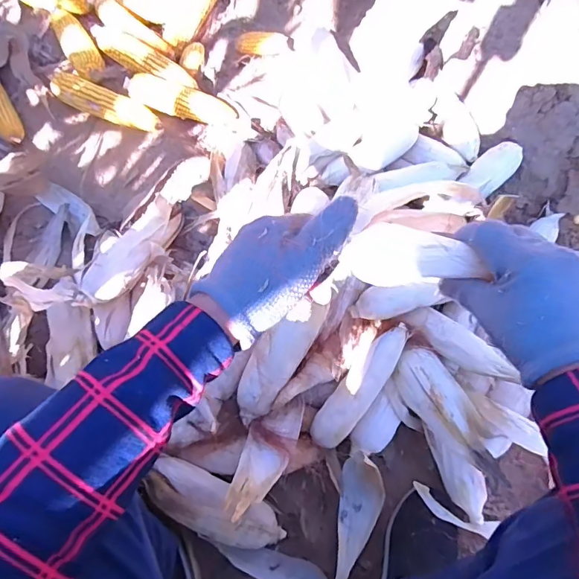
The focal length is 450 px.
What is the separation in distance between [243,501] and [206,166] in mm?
545

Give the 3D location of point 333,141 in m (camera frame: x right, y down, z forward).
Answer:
(0.068, -0.231, 0.701)

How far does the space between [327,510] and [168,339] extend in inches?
19.41

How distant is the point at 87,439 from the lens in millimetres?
234

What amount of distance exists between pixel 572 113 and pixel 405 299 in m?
0.419

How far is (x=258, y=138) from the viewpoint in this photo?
77.6 centimetres

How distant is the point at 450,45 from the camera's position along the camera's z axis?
769 millimetres

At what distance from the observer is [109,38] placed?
2.679 feet

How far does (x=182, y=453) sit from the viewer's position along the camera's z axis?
586 millimetres

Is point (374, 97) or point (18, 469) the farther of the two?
point (374, 97)

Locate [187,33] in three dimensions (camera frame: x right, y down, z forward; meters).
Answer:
(-0.199, -0.501, 0.882)

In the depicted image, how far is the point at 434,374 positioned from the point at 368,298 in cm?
13.5

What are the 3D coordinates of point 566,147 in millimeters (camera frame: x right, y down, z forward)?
(437, -223, 711)

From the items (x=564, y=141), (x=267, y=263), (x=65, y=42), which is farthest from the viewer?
(x=65, y=42)

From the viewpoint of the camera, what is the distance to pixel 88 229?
0.721 metres

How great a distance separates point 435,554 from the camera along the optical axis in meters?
0.582

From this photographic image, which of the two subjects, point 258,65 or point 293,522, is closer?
point 293,522

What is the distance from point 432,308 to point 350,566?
1.169ft

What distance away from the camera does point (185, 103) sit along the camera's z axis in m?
0.792

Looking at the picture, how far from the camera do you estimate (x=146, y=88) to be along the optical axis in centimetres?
78.9

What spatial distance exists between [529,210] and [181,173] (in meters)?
0.591

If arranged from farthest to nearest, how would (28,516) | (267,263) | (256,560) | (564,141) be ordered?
1. (564,141)
2. (256,560)
3. (267,263)
4. (28,516)
